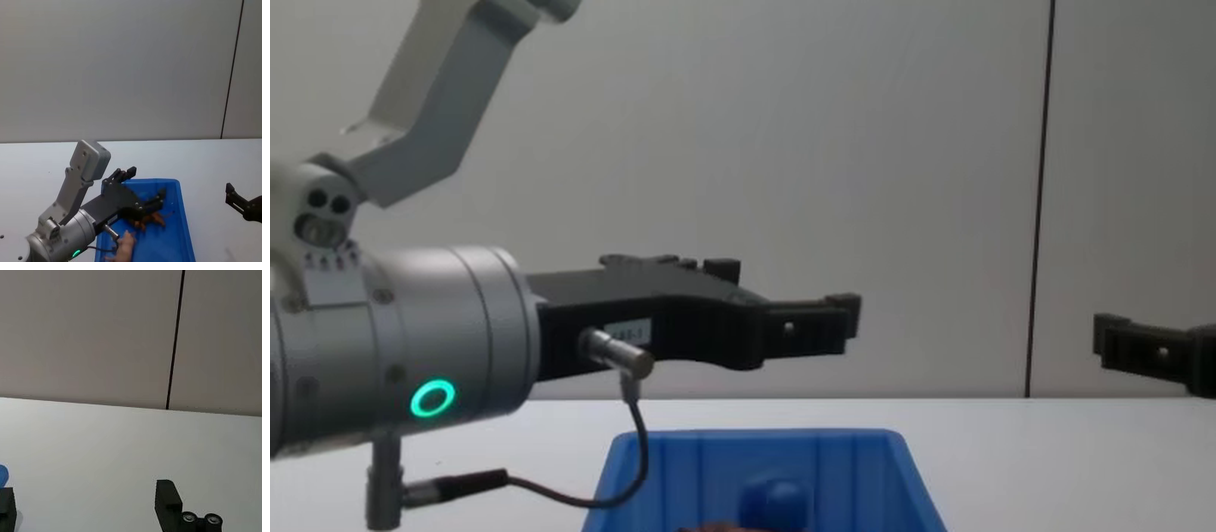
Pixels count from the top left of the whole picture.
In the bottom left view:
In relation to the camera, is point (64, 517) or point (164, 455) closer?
point (64, 517)

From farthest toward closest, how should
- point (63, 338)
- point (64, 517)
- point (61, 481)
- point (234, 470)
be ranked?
point (63, 338) → point (234, 470) → point (61, 481) → point (64, 517)

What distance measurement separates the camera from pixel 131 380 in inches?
22.53

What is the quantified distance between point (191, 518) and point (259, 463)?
1.177ft

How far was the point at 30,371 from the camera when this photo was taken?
22.48 inches

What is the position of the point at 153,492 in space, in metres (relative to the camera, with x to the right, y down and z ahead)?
(0.027, 0.113, 0.420)

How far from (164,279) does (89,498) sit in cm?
31.6

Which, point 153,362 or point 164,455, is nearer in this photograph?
point 164,455

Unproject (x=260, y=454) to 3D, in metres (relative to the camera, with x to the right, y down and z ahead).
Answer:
(0.178, 0.075, 0.502)

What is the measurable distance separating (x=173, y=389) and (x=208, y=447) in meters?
0.12

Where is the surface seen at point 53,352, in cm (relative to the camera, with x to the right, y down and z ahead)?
(-12.9, -8.1, 55.2)

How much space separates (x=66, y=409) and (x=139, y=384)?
0.13 meters

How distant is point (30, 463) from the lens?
449mm

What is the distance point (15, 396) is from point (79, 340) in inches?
6.49

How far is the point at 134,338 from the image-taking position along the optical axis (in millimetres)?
535

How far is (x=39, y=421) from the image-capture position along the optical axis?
0.54m

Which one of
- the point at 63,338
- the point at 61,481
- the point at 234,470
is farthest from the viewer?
the point at 63,338

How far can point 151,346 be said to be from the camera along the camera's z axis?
54.0 centimetres

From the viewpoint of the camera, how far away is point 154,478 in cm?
44.3

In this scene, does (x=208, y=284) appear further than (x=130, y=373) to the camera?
No

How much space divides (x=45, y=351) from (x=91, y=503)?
27.5 cm

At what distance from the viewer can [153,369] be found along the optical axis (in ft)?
1.83

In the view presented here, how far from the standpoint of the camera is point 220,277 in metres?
0.48
